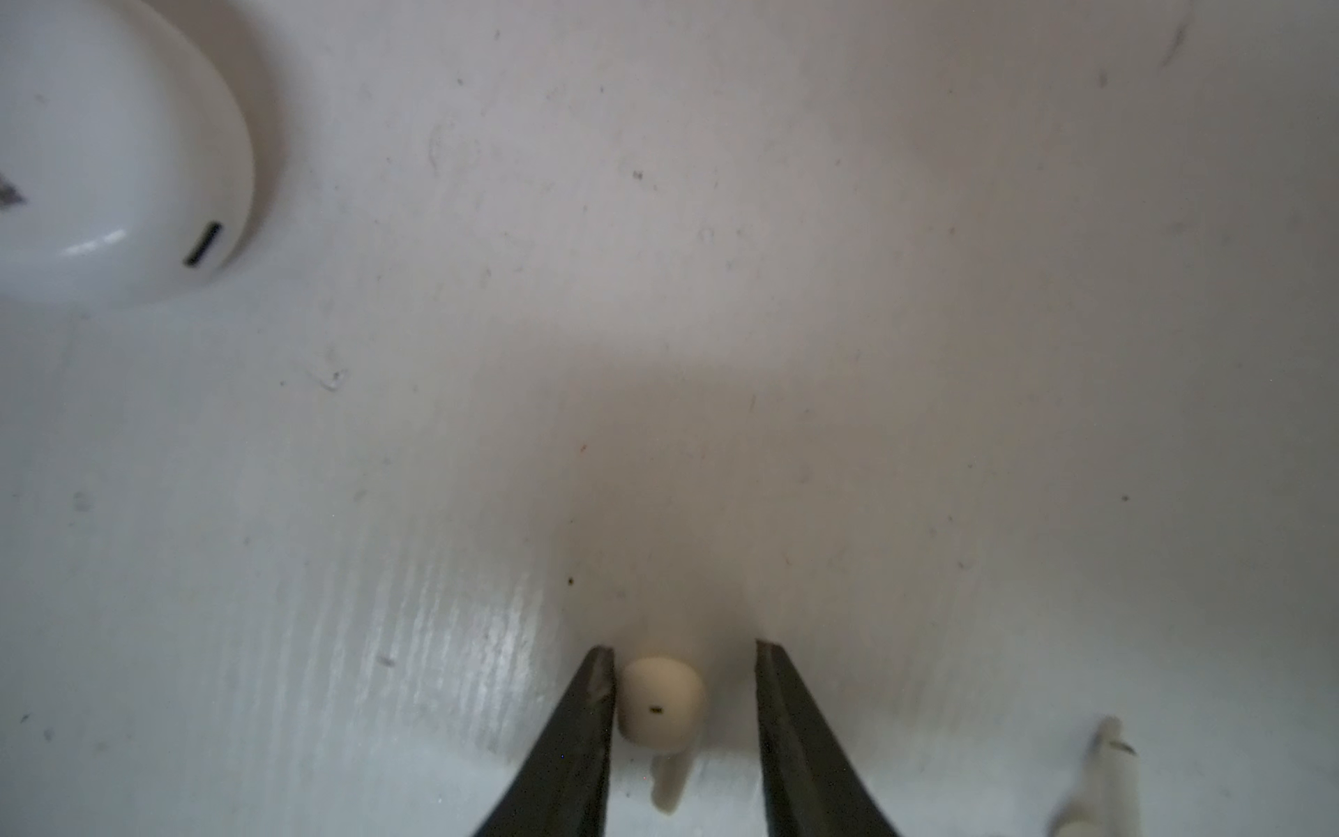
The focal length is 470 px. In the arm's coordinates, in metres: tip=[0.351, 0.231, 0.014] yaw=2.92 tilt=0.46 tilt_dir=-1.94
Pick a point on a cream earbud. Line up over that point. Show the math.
Cream earbud: at (662, 706)
Going straight down, the gripper lands at: (682, 677)
Error right in the picture ≈ -0.004 m
Error up in the picture ≈ -0.005 m
Picture right, in the arm's axes = (cos(yaw), sin(yaw)) = (cos(2.92), sin(2.92)) = (-0.976, 0.220)
Picture up, in the arm's axes = (-sin(yaw), cos(yaw)) = (-0.220, -0.976)
Move = error right · picture right + error up · picture up = -0.004 · (-0.976, 0.220) + (-0.005) · (-0.220, -0.976) = (0.005, 0.004) m
New position = tip + move = (0.351, 0.231) + (0.005, 0.004) = (0.356, 0.235) m
Length of the move = √(0.005² + 0.004²) = 0.006 m
Lined up before moving (within 0.02 m)? 0.006 < 0.02, so yes
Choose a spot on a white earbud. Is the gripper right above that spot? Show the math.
White earbud: at (1102, 768)
Going straight down, the gripper lands at: (682, 677)
Error right in the picture ≈ 0.095 m
Error up in the picture ≈ -0.025 m
Picture right, in the arm's axes = (cos(yaw), sin(yaw)) = (cos(2.92), sin(2.92)) = (-0.976, 0.220)
Picture up, in the arm's axes = (-sin(yaw), cos(yaw)) = (-0.220, -0.976)
Move = error right · picture right + error up · picture up = 0.095 · (-0.976, 0.220) + (-0.025) · (-0.220, -0.976) = (-0.087, 0.045) m
New position = tip + move = (0.351, 0.231) + (-0.087, 0.045) = (0.264, 0.276) m
Length of the move = √((-0.087)² + 0.045²) = 0.098 m
Lined up (within 0.02 m)? 0.098 ≥ 0.02, so no
